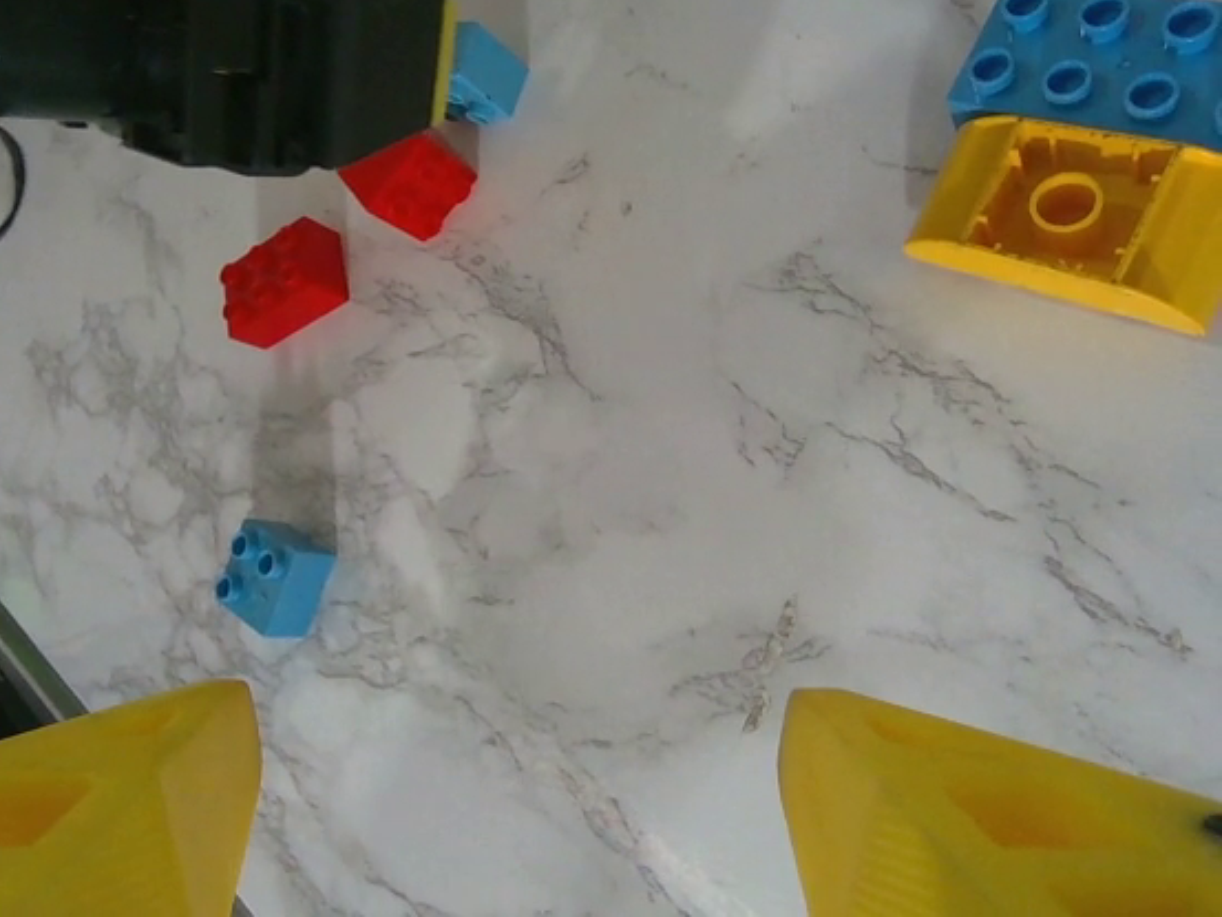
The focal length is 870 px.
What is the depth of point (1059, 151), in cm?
18.8
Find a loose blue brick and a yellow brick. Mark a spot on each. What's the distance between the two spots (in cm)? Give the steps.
Loose blue brick: pixel (275, 577), depth ≈ 29.5 cm
Yellow brick: pixel (1068, 222), depth ≈ 18.4 cm
Gap in the image plane ≈ 22.3 cm
Depth gap = 29.5 − 18.4 = 11.1 cm
Straight-line distance = √(gap in the image plane² + depth gap²) = √(22.3² + 11.1²) = 24.9 cm
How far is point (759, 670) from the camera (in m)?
0.218
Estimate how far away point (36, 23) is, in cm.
19.0
